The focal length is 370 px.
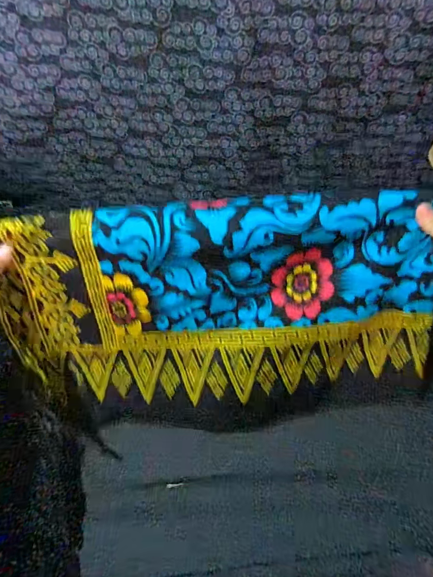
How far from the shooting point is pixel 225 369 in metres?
0.454

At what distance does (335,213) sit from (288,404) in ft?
0.843

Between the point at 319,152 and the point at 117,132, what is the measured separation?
0.358 meters

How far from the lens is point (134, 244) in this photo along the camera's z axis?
39.0cm

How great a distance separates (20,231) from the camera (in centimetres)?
37.6

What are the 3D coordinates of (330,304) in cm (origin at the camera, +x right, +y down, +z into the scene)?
(13.5, 1.9, 43.2)

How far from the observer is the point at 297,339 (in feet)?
1.448

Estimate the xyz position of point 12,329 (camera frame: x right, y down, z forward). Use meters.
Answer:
(-0.219, 0.045, 0.412)

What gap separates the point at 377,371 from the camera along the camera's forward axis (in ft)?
1.595

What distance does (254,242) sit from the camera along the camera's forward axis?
393 millimetres

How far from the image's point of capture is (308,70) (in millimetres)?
558

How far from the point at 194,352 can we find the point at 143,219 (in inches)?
6.93

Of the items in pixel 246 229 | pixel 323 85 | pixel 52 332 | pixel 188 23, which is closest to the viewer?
pixel 246 229

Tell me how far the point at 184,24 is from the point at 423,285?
46.9 cm

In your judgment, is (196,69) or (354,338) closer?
(354,338)

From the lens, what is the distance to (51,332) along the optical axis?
44.7 cm

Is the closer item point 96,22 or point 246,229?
point 246,229

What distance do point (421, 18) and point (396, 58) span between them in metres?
0.053

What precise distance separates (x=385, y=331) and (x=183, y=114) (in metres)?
0.457

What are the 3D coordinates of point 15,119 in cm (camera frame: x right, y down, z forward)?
(-33.3, -28.0, 64.0)

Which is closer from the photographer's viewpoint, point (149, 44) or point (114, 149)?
point (149, 44)

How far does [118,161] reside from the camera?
70.6 centimetres

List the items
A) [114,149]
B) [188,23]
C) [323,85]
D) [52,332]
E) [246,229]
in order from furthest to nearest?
[114,149]
[323,85]
[188,23]
[52,332]
[246,229]
